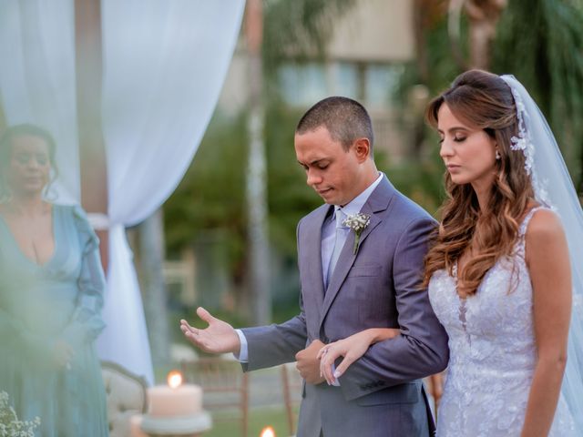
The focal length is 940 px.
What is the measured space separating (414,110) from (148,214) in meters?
12.9

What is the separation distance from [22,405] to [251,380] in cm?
863

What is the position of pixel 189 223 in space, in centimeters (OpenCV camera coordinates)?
(-195, 10, 1797)

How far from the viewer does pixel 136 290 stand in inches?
191

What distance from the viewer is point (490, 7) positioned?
381 inches

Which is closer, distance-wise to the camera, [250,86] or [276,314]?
[250,86]

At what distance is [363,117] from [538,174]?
0.51 m

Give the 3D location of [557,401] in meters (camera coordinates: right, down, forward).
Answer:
(0.65, 0.45, 2.30)

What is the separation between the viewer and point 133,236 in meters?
18.0

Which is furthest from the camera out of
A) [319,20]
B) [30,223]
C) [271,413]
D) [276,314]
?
[276,314]

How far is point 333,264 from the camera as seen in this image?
8.64 feet

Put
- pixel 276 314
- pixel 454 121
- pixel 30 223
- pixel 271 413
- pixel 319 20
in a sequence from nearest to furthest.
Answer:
pixel 454 121
pixel 30 223
pixel 271 413
pixel 319 20
pixel 276 314

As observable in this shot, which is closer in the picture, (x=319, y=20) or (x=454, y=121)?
(x=454, y=121)

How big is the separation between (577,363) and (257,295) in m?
12.1

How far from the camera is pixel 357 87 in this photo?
2053 cm

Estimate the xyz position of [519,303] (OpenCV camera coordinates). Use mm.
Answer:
(553, 206, 2270)

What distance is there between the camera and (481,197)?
7.93 ft

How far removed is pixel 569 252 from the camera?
2.55 metres

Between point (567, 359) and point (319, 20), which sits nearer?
point (567, 359)

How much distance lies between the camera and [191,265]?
63.2ft

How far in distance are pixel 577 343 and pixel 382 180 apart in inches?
27.3

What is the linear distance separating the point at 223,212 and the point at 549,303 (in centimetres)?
1571

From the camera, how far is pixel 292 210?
17984 millimetres
